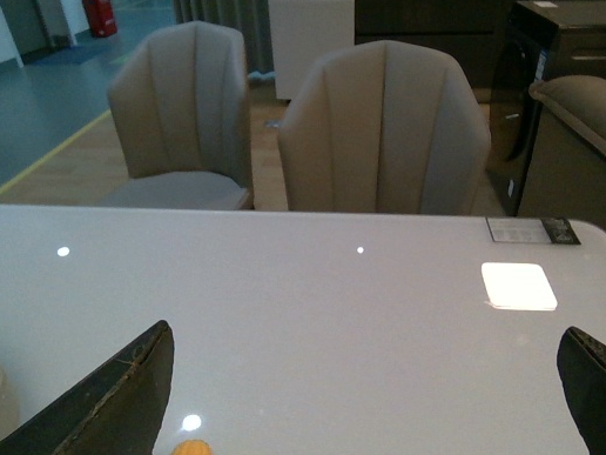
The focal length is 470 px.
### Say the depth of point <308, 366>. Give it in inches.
21.2 in.

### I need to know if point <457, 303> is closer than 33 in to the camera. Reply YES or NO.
YES.

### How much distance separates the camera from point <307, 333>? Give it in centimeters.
58.5 cm.

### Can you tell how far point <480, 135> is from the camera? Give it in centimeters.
93.5 cm.

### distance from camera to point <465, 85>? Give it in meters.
0.974 m.

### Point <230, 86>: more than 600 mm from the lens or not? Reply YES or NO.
YES.

